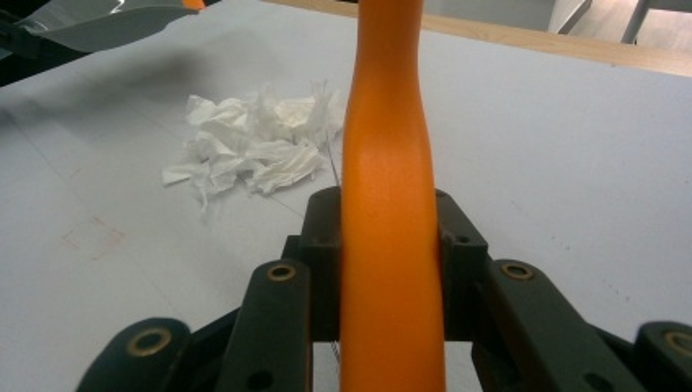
Operator: The spot at <405, 144> and the spot at <309, 247>: distance? Report lengths in cm.
Robot: 3.6 centimetres
Operator: How far is the spot at <85, 71> from me, looking through this camera? Report lengths in cm.
Robot: 45.5 centimetres
Operator: Is the spot at <666, 126> more distant from the camera than 50 centimetres? Answer yes or no.
Robot: No
Operator: what is distance of the spot at <309, 247> to the camera
Report lengths in cm.
Robot: 7.7 centimetres
Operator: Judge whether the spot at <634, 312> lies more than 8.1 centimetres away from the camera. Answer yes or no.
Robot: Yes
Operator: Between the spot at <588, 234> and the spot at <634, 80>, which is nearer the lens?
Robot: The spot at <588, 234>
Operator: Looking at this photo, what's the depth of the spot at <405, 144>? Report lengths in cm.
Robot: 9.0 centimetres
